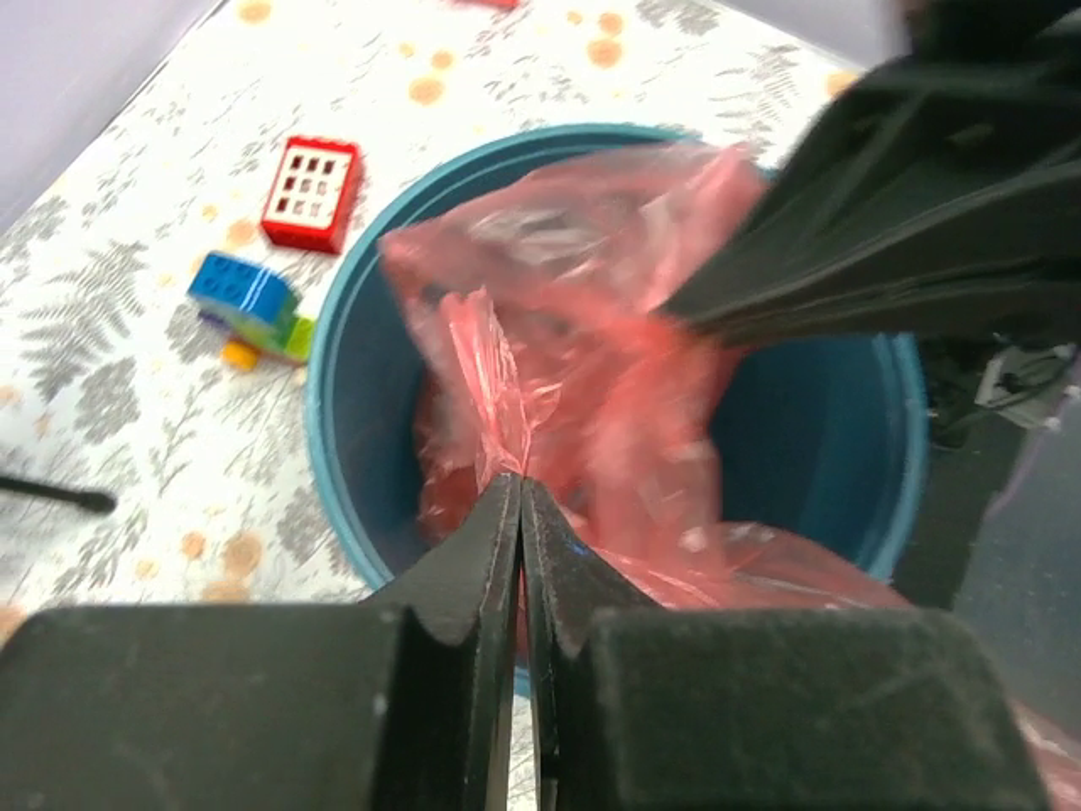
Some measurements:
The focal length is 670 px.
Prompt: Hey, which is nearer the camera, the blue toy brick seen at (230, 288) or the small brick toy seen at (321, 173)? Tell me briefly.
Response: It looks like the blue toy brick is nearer.

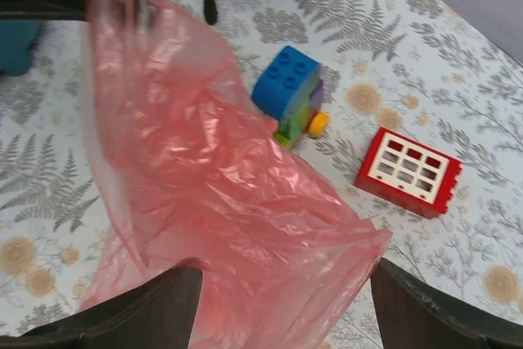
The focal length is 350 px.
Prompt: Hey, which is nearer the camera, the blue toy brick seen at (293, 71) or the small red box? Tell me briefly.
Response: It looks like the blue toy brick is nearer.

